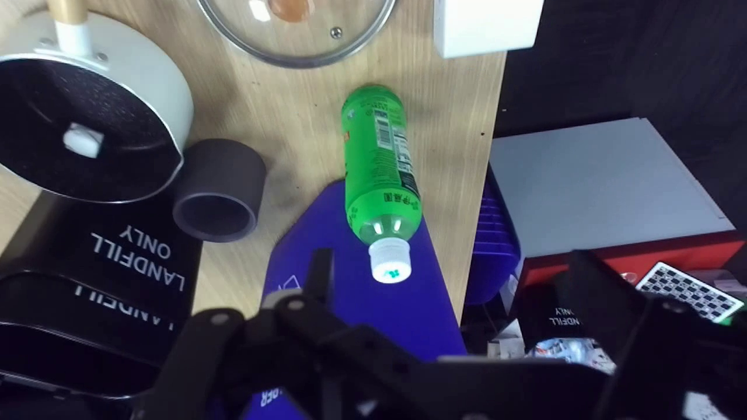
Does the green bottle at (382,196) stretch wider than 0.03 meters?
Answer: Yes.
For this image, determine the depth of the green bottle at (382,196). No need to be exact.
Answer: Depth: 0.34 meters.
